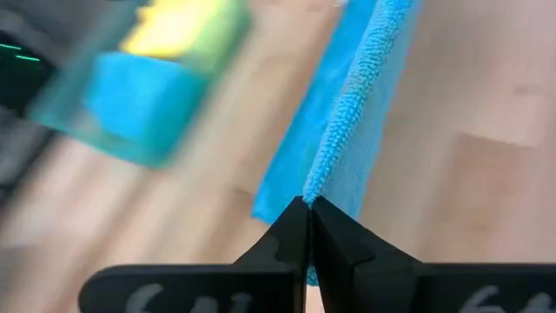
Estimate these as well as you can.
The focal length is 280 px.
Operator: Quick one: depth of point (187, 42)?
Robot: 33.7 centimetres
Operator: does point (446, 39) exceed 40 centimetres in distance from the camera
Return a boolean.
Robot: False
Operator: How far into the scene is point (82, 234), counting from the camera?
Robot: 33.9 centimetres
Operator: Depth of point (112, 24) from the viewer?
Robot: 38.5 centimetres
